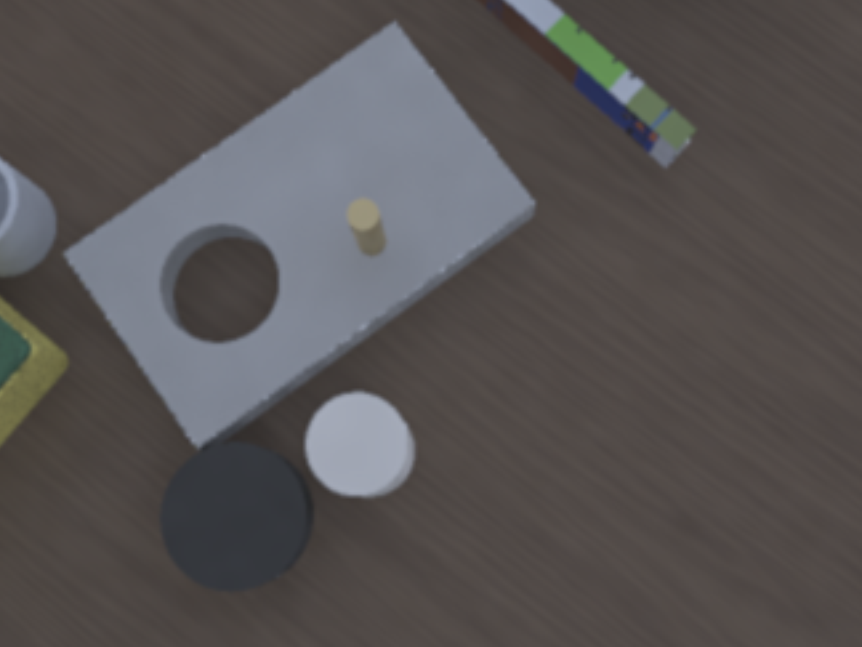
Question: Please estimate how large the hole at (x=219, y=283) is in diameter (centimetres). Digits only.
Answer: 3.6

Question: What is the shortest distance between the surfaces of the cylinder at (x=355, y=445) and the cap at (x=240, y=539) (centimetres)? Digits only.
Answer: 0.8

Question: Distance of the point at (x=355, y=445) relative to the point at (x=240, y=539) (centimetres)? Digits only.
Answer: 5.1

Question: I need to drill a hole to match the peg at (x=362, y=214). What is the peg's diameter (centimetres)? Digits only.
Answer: 0.9

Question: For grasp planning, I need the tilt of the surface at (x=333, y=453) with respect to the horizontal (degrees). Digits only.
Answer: 0

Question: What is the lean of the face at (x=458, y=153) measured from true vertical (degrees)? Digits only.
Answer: 90

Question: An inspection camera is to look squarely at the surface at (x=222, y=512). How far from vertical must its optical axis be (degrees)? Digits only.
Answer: 0

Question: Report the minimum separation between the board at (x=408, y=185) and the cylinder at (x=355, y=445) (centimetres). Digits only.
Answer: 1.6

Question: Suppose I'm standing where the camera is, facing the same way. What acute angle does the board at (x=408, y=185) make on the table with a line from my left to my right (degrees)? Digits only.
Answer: 36

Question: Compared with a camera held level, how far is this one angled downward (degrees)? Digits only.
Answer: 81

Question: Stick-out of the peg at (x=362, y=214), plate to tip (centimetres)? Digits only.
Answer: 3.4

